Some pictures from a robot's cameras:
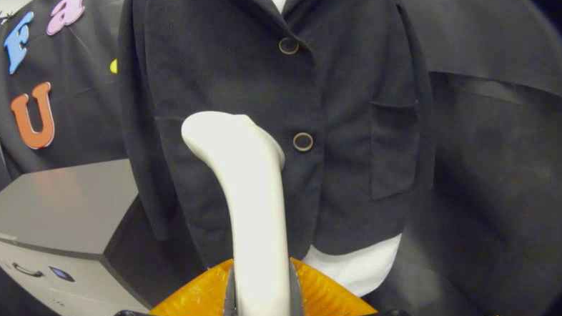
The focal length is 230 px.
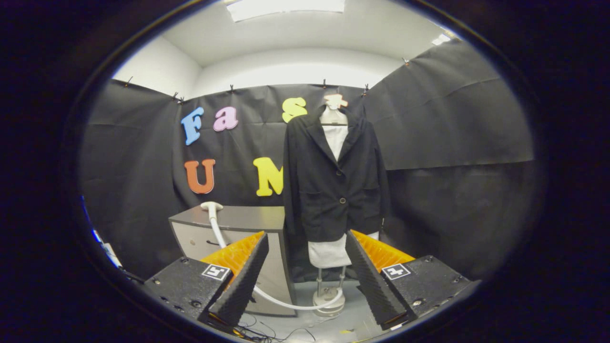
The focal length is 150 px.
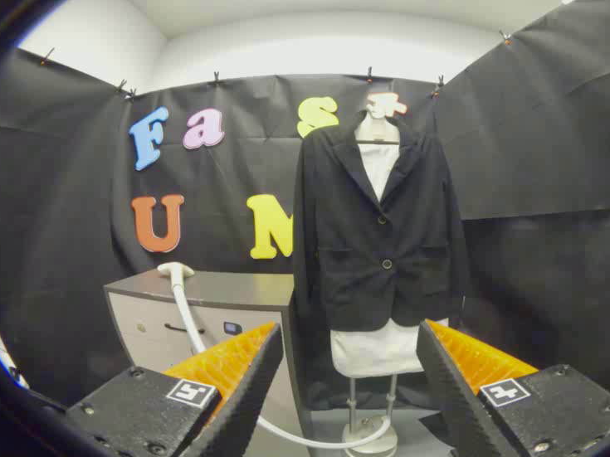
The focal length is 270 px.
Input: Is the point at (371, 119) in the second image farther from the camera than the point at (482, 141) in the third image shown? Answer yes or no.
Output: yes
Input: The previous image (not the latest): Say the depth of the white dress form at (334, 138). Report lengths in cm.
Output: ~63.3 cm
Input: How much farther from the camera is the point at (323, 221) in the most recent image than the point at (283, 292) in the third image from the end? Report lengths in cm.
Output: 58.1 cm
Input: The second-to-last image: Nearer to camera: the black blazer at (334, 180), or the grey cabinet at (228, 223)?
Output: the grey cabinet
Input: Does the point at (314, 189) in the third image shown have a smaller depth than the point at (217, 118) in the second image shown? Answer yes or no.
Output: yes
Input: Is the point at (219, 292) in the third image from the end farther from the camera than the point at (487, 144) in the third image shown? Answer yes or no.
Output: no
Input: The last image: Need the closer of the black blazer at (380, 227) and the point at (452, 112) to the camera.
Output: the black blazer at (380, 227)
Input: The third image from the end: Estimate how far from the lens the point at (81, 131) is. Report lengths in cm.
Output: ~61.4 cm
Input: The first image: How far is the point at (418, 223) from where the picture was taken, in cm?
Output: ~62.2 cm
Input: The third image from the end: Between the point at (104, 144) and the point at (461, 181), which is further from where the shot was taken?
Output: the point at (104, 144)
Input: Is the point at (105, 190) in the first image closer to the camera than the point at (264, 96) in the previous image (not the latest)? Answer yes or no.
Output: yes
